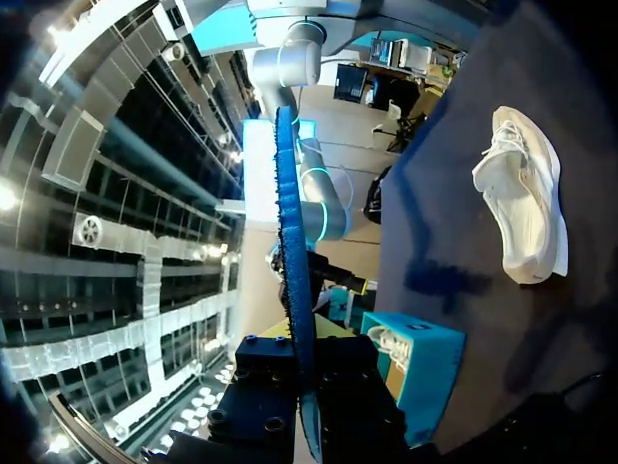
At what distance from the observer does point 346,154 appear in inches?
89.11

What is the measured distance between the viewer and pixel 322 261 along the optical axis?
1.178ft

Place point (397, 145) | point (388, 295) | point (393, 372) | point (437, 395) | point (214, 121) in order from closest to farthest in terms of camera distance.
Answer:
point (437, 395), point (393, 372), point (388, 295), point (397, 145), point (214, 121)

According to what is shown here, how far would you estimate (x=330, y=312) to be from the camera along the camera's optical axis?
6.073 ft

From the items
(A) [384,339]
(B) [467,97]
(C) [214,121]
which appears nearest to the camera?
(B) [467,97]

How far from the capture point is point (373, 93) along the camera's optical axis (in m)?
2.075

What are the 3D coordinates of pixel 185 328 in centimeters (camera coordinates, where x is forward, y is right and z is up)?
(524.7, -382.1, -296.8)

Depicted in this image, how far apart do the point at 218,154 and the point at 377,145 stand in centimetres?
571.1

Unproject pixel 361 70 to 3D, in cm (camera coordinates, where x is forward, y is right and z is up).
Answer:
(188.7, 60.8, 188.6)

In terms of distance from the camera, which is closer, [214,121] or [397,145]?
[397,145]

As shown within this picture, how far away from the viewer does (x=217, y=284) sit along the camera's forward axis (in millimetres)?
7066

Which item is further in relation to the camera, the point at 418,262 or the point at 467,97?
the point at 418,262

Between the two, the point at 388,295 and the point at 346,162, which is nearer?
the point at 388,295

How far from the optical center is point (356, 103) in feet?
7.838

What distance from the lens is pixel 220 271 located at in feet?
23.508

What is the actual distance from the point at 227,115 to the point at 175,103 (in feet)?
7.266

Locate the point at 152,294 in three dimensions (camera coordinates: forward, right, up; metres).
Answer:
(3.933, -3.785, -1.497)

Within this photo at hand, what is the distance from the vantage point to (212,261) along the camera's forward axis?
22.358ft

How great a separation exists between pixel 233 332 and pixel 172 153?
6.321 metres

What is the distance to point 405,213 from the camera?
2.455 ft

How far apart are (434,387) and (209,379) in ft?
26.326

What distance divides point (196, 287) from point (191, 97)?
5698 millimetres

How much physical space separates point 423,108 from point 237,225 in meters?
6.849
